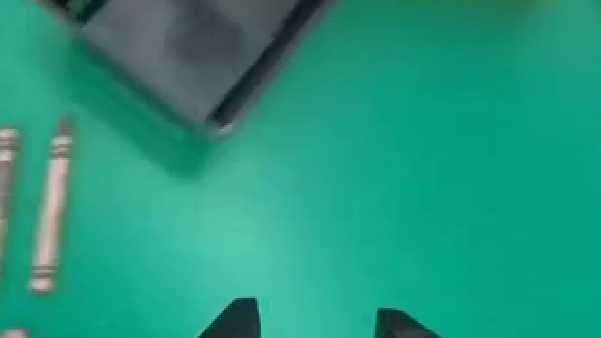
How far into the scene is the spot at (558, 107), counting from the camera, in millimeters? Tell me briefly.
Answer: The depth of the spot at (558, 107) is 408 mm.
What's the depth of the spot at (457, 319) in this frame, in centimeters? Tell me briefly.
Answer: The range from the camera to the spot at (457, 319) is 35.0 cm.
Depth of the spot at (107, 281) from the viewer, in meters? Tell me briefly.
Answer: The spot at (107, 281) has a depth from the camera of 0.308 m.
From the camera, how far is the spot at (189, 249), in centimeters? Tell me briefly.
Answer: Looking through the camera, the spot at (189, 249) is about 32.2 cm away.
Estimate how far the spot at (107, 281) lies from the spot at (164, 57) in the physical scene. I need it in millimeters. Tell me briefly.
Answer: Taking depth into account, the spot at (164, 57) and the spot at (107, 281) are 124 mm apart.
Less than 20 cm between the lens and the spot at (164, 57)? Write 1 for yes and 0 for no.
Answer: 0
